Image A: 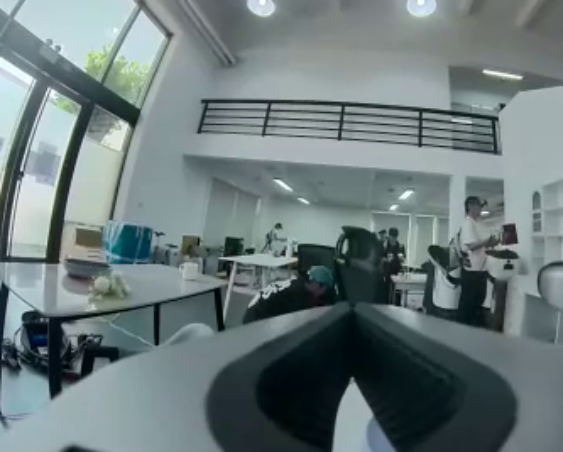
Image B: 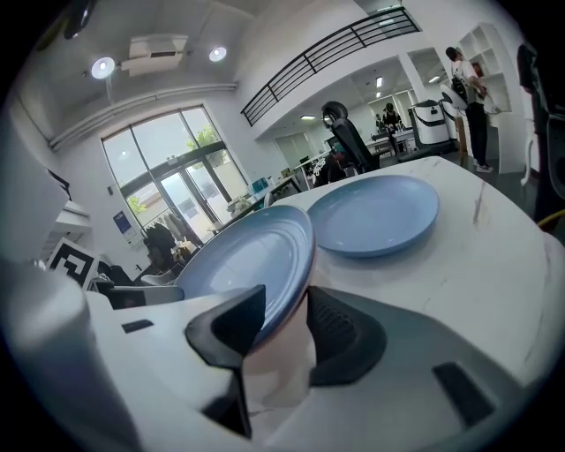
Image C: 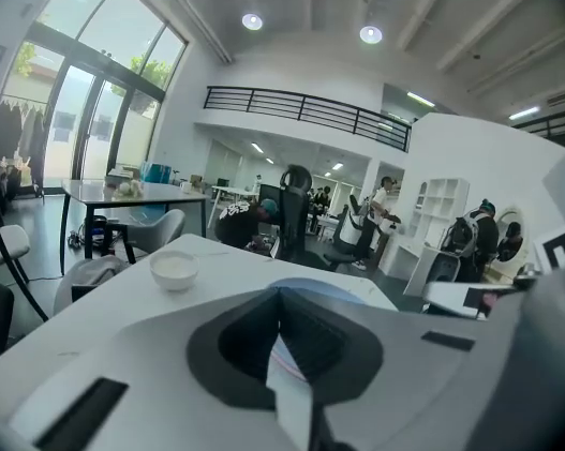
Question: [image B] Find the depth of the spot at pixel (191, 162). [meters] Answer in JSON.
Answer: {"estimate_m": 3.37}

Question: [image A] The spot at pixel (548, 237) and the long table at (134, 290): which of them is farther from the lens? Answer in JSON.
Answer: {"estimate": "spot at pixel (548, 237)"}

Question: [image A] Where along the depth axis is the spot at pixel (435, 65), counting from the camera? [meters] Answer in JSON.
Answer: {"estimate_m": 3.93}

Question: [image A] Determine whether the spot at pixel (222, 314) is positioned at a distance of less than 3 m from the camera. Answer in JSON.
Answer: {"estimate": true}

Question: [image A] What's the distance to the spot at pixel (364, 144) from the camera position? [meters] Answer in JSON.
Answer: {"estimate_m": 4.19}

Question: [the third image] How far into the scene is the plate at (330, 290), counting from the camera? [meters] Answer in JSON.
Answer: {"estimate_m": 0.39}

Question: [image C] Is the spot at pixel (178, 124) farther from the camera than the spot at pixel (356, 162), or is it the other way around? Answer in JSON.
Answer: {"estimate": "spot at pixel (356, 162)"}

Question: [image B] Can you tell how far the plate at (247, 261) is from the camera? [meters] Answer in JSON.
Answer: {"estimate_m": 0.17}

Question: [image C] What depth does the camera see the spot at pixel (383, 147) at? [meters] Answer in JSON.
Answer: {"estimate_m": 3.52}

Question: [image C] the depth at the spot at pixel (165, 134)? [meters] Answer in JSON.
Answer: {"estimate_m": 3.27}

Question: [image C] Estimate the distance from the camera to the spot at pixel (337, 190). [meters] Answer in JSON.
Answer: {"estimate_m": 8.02}

